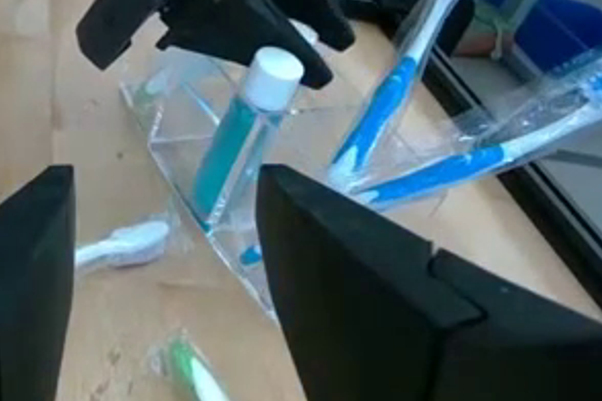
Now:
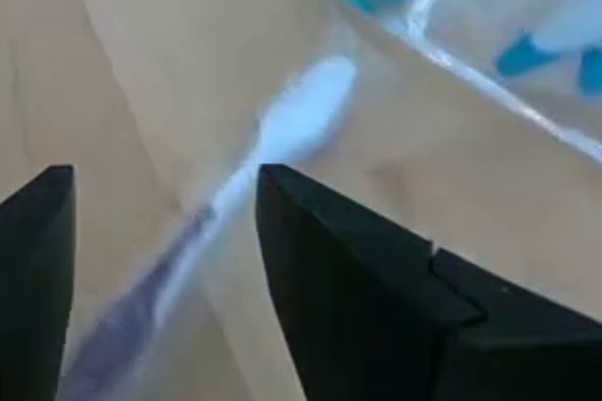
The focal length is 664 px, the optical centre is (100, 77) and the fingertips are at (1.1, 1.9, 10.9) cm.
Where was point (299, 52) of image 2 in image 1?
[147, 216]
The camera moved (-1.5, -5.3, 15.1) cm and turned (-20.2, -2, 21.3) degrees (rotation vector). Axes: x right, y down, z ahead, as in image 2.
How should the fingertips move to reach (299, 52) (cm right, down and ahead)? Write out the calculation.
Match in image 1: (147, 216)
Lens distortion: small
Without the rotation = (147, 216) rotated by (20.2, 2, -21.3) degrees = (174, -46)
Parallax in x = 174 - 299 = -125 px
Pixels from centre = 174 - 100 = 74 px
Depth = (focal length · move right - pixels from centre · move ahead) / parallax = (664 · (-1.5) - 74 · 15.1) / (-125) = (-996 - 1117.4) / (-125) = -2113.4 / (-125) = 16.9 cm
Right of the camera = (x - centre x) · depth / focal length = (299 - 100) · 16.9 / 664 = 5.1 cm
Down from the camera = (y - centre y) · depth / focal length = (52 - 77) · 16.9 / 664 = -0.6 cm
Offset = (right, down, depth) - fingertips = (5.1, -0.6, 16.9) - (1.1, 1.9, 10.9) = (4.0, -2.5, 6.0) cm
If I closed now, would that point be between the fingertips? no
